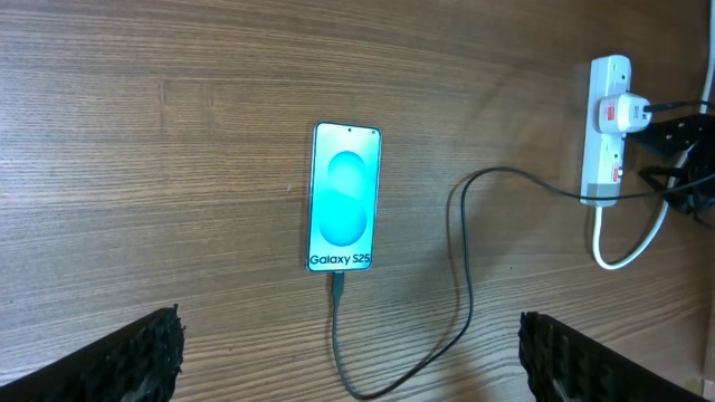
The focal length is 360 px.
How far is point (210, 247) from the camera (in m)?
0.321
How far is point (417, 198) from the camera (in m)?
0.405
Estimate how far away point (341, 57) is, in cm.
35.3
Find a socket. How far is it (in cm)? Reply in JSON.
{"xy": [601, 172], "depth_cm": 50.0}
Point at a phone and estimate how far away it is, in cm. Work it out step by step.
Pixel: (346, 144)
Edges: (338, 270), (348, 125)
Size in pixels = √((348 − 338)² + (270 − 125)²) = 145 px
True size ≈ 14.4 cm
Depth = focal length × true size / size in pixels = 360 × 14.4 / 145 = 35.8 cm
